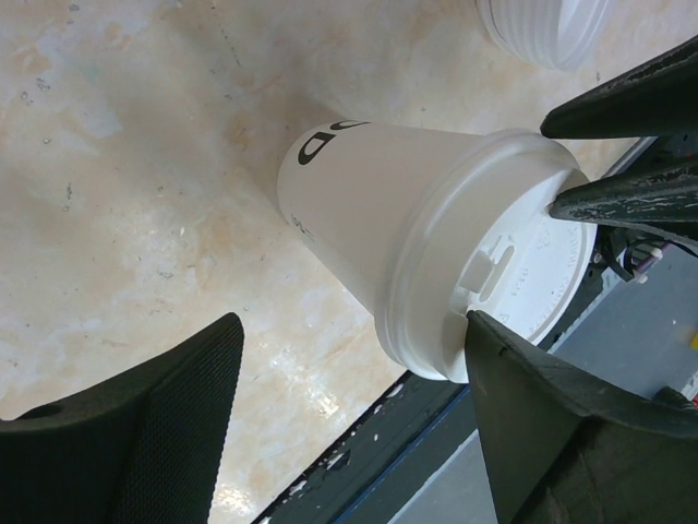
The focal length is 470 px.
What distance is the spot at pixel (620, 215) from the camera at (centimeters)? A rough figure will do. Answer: Roughly 14 cm.
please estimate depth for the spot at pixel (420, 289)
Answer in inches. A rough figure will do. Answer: Roughly 5 in.
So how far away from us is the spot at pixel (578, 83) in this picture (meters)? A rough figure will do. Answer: Roughly 0.32 m.
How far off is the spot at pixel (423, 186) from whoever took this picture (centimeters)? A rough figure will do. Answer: Roughly 14 cm.
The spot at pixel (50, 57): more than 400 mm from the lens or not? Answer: No.
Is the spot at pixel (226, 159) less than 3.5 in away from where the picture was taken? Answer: No.
